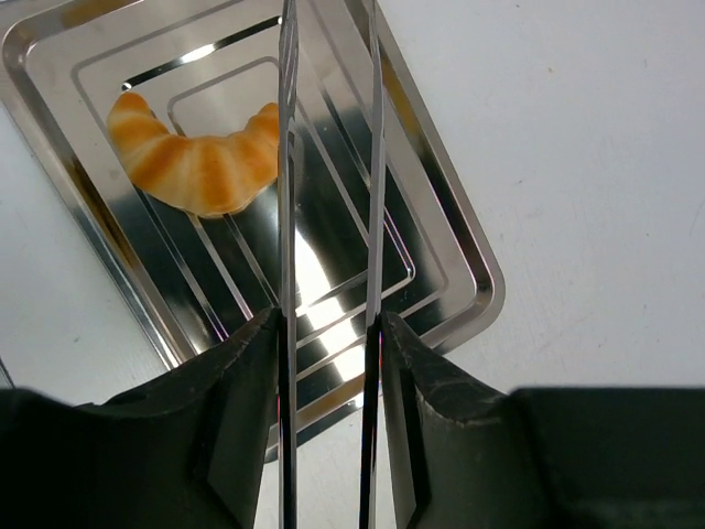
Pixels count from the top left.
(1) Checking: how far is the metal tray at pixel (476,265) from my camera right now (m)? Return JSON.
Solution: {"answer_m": 0.356}
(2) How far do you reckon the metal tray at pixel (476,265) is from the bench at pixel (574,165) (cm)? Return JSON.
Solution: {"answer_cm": 13.1}
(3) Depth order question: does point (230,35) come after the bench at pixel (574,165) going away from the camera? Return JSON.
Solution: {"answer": false}
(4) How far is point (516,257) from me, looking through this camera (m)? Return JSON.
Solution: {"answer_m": 0.371}
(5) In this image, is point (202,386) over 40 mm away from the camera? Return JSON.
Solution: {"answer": true}
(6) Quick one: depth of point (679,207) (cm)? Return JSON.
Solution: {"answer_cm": 40.8}
